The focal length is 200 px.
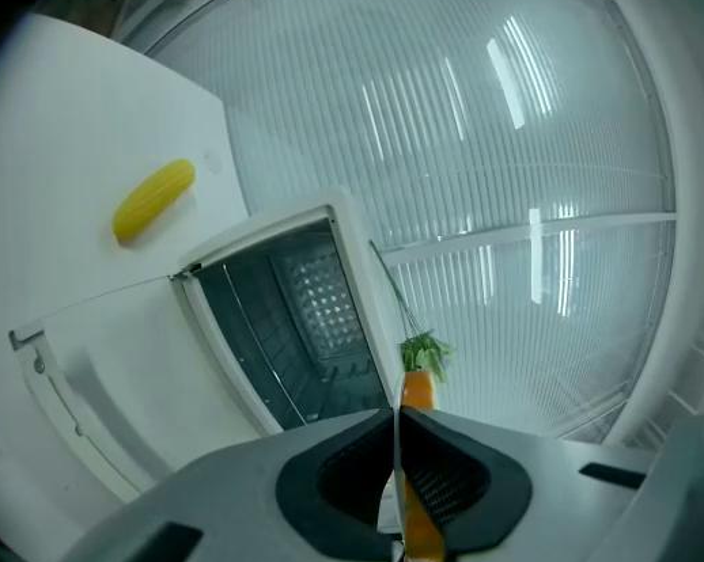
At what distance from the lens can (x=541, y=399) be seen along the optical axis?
52.2cm

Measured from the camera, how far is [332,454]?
0.184 ft

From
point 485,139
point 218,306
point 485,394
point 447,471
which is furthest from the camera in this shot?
point 485,394

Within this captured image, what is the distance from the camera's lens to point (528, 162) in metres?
0.366

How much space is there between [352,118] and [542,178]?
0.487 m

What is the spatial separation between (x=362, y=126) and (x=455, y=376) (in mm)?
725

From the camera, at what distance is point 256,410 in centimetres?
30.1

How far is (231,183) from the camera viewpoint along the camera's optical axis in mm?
436

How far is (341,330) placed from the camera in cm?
51.5

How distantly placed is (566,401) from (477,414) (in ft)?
1.588

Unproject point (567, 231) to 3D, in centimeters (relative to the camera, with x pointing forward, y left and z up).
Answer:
(38.1, -58.0, 16.2)

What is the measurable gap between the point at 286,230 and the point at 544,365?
2.808 feet

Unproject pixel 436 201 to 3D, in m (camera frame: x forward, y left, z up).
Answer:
(0.433, -0.188, 0.187)

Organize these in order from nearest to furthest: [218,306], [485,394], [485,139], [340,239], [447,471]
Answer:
[447,471], [340,239], [218,306], [485,139], [485,394]

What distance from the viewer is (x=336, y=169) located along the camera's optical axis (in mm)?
446

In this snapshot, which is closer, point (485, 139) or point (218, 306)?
point (218, 306)

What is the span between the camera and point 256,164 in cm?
46.0

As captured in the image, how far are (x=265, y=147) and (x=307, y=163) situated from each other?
0.117m

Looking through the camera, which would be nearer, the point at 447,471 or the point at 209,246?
the point at 447,471

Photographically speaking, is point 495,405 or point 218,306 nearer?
point 218,306

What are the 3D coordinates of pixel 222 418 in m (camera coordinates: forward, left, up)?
(0.258, 0.211, -0.204)

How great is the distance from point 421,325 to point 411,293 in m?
0.096

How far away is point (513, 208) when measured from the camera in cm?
40.2
